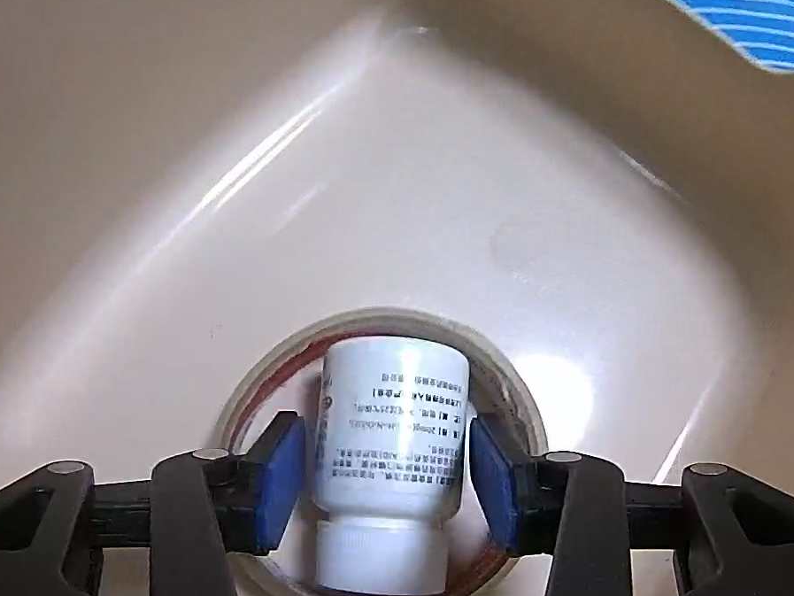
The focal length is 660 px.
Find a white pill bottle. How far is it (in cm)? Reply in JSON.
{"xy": [388, 472], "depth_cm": 13.7}
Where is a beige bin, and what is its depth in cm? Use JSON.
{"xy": [309, 52], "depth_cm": 21.1}
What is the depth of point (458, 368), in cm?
14.9
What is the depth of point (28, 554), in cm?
6.2
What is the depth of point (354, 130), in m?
0.22
